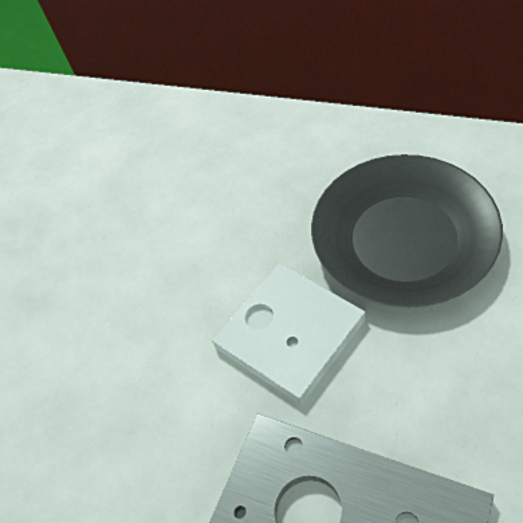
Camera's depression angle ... 55 degrees
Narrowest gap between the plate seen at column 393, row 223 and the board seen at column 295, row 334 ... 10mm
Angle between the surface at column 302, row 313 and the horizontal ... 0 degrees
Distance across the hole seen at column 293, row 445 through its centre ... 14mm
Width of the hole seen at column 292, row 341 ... 10mm
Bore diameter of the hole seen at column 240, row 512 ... 9mm
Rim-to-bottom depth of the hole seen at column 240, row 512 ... 11mm
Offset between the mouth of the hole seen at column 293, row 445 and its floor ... 5mm
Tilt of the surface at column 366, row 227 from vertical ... 90 degrees
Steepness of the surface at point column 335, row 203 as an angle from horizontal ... 31 degrees
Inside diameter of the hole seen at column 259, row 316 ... 25mm
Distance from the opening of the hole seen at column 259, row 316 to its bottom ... 6mm
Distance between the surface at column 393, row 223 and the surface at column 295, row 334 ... 147mm
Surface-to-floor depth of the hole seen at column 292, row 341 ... 6mm
